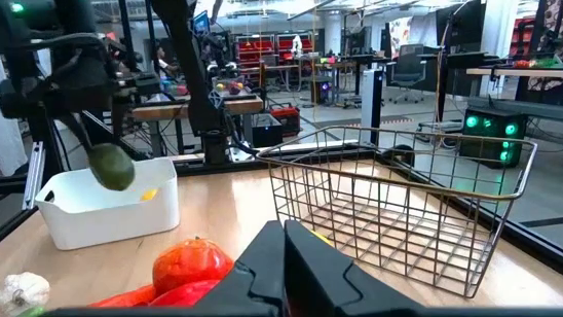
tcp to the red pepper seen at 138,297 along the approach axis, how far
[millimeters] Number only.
176
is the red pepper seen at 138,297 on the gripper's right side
No
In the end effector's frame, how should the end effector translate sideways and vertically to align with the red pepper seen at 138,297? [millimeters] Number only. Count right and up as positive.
-124, -174
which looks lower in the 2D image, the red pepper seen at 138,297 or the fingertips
The red pepper seen at 138,297
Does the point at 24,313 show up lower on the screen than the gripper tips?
Yes
